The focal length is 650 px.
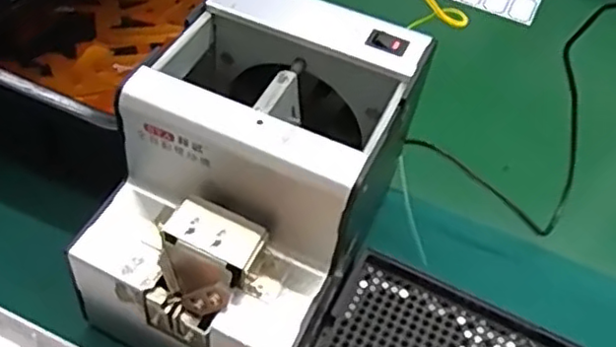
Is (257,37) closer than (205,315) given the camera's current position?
No

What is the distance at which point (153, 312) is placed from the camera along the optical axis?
32.4 centimetres

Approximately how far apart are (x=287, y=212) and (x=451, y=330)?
13.6cm

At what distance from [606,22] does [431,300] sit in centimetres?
54.3

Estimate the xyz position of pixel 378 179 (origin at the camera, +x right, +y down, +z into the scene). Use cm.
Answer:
(4.5, 0.4, 43.6)

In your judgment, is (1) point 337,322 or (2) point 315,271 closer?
(2) point 315,271

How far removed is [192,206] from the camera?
0.32 meters

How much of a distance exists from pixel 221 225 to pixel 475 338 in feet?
0.58

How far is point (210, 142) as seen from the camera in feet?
0.99

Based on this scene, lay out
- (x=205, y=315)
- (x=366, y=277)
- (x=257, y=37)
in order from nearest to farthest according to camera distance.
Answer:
1. (x=205, y=315)
2. (x=257, y=37)
3. (x=366, y=277)

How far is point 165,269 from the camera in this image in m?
0.32

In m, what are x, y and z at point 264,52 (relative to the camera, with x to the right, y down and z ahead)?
(-0.026, -0.069, 0.368)

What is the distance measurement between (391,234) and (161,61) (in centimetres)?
20.1

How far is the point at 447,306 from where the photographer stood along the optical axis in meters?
0.41

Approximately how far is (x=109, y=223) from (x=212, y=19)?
0.13 m

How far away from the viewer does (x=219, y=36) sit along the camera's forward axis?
0.38m

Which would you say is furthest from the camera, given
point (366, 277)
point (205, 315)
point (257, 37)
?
point (366, 277)

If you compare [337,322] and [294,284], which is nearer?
[294,284]

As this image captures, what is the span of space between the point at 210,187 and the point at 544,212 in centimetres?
70.7

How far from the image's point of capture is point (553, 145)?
0.90 metres

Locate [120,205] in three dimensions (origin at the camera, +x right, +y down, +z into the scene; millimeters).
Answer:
(-101, 17, 340)

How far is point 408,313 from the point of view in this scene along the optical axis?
0.40m

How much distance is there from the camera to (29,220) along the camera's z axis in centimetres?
44.6
